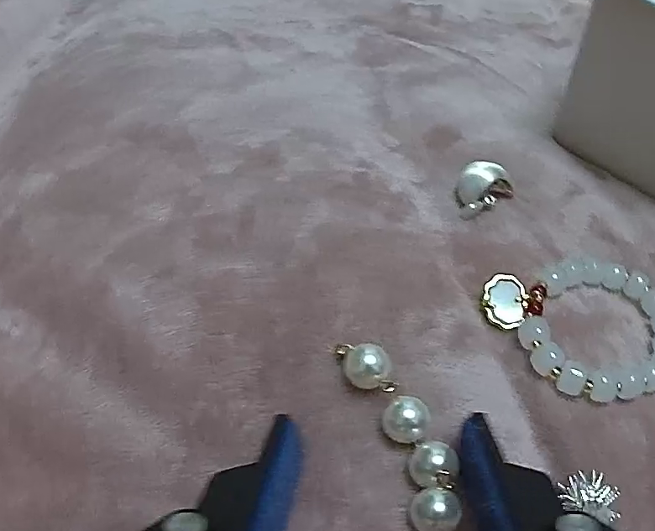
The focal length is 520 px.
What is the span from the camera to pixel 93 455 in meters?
0.100

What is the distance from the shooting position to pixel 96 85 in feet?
0.685

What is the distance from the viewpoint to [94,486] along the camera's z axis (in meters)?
0.095

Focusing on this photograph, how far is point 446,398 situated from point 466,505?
0.031 metres

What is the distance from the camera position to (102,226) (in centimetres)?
14.6

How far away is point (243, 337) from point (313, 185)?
0.228 feet

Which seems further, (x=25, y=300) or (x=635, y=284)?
(x=635, y=284)

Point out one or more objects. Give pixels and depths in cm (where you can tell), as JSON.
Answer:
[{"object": "pink blanket", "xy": [116, 226], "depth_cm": 14.7}, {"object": "white bead bracelet", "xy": [600, 331]}, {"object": "silver shell earring", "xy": [482, 186], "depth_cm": 19.5}, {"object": "pearl strand earring", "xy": [411, 438]}, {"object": "spiky silver brooch", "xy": [591, 492], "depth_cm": 11.7}]

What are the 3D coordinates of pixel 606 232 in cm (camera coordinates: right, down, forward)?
(11.5, -1.5, 19.2)

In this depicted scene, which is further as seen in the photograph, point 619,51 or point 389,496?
point 619,51

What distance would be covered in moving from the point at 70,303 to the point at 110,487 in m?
0.052

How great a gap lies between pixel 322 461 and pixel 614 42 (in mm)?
210

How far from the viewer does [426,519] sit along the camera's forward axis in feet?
0.342

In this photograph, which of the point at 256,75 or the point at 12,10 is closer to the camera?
the point at 256,75

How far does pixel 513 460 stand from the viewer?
12.3 cm

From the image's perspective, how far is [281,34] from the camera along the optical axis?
0.269m

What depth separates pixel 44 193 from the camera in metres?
0.155

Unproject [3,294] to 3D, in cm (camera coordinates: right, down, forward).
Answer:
(-9.1, 0.6, 12.3)
